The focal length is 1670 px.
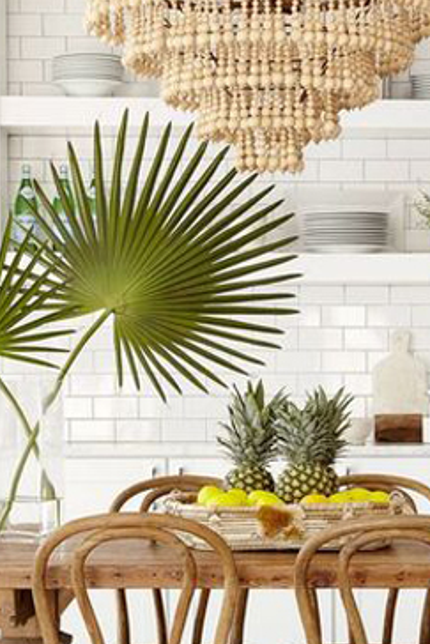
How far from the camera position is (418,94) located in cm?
666

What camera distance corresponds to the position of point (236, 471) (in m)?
3.99

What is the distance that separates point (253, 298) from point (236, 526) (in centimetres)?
85

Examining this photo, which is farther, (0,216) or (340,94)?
(0,216)

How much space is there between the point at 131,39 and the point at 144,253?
807 mm

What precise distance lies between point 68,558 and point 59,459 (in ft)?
1.76

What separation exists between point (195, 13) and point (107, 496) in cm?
288

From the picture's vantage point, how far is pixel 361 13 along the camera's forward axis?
12.0ft

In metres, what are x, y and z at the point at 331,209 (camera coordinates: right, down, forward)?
(0.47, -0.45, 6.70)

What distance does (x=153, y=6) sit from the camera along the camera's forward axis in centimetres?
366

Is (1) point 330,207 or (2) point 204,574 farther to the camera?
(1) point 330,207

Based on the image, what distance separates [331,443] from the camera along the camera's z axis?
3.98 m

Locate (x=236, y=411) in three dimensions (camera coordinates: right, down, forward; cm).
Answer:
(5, 22, 403)

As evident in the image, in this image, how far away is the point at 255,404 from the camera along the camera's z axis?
399 cm

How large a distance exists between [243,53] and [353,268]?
2.98 m

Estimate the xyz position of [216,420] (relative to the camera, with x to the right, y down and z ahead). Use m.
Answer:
(0.01, 0.40, 6.71)

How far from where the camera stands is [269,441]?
13.2 ft

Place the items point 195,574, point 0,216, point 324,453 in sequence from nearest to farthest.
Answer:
1. point 195,574
2. point 324,453
3. point 0,216

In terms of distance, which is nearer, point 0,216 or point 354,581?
point 354,581

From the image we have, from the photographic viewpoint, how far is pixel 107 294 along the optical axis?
4.43m

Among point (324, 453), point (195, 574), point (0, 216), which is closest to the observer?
point (195, 574)

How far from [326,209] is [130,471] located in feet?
4.56

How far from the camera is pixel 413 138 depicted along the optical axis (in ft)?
22.5
